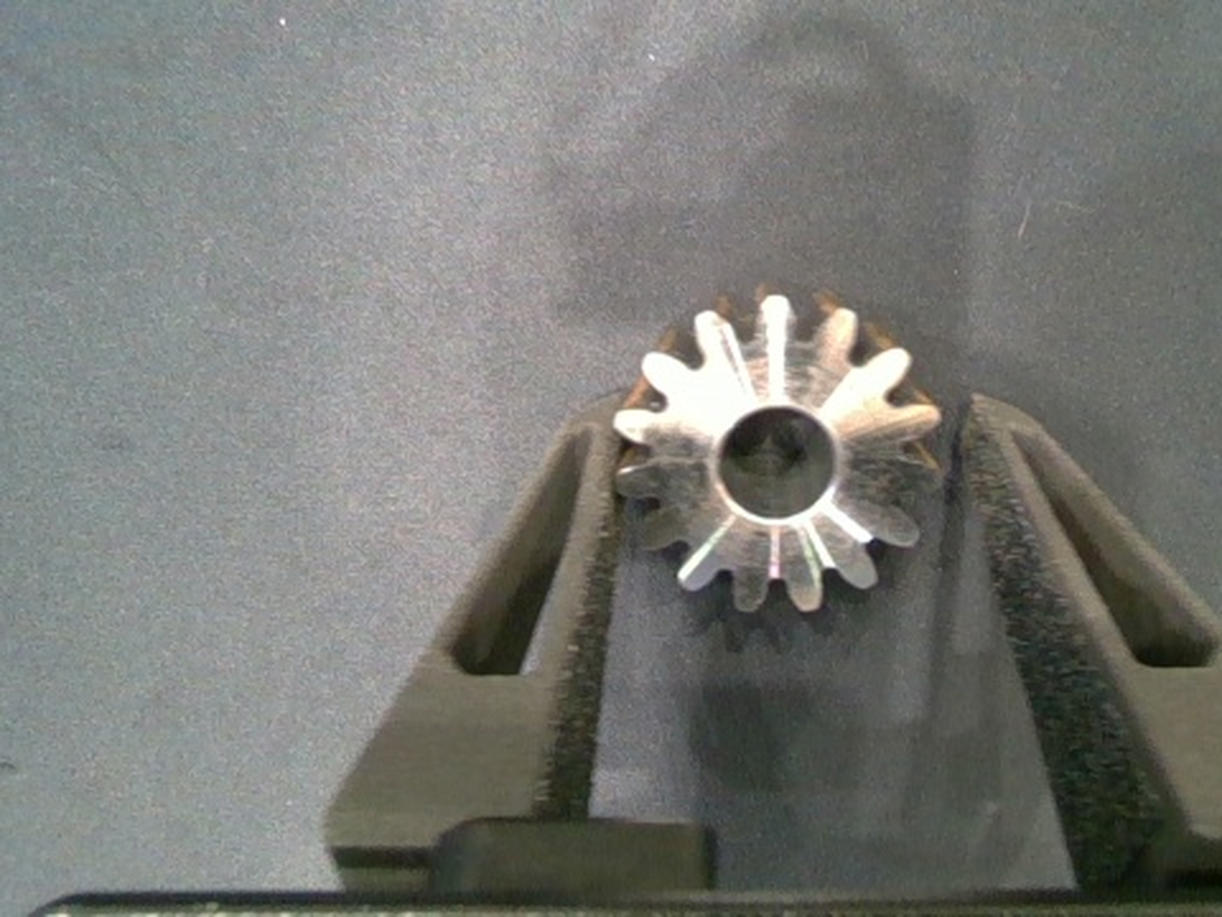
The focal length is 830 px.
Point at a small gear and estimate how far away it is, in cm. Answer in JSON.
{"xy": [777, 459], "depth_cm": 11.0}
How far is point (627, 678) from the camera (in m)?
0.142
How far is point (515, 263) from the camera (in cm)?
12.3
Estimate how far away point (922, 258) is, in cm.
12.1
